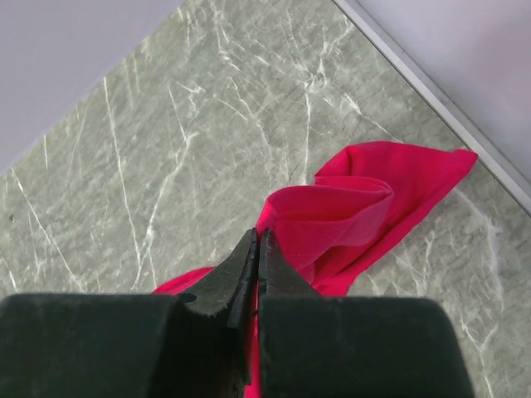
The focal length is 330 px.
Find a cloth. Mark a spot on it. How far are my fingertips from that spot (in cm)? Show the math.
Where the fingertips would meet: at (260, 237), depth ~ 14.9 cm
Cloth: at (360, 205), depth ~ 20.8 cm
Forward = object depth - fingertip depth = 20.8 - 14.9 = 5.9 cm
Right of the fingertips ~ 6.2 cm
Down from the fingertips ~ -1.3 cm
Distance = sqrt(forward**2 + right**2 + down**2) = sqrt(5.9**2 + 6.2**2 + (-1.3)**2) = 8.7 cm
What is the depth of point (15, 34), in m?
0.41
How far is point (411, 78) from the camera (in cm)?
35.7
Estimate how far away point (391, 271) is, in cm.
33.1
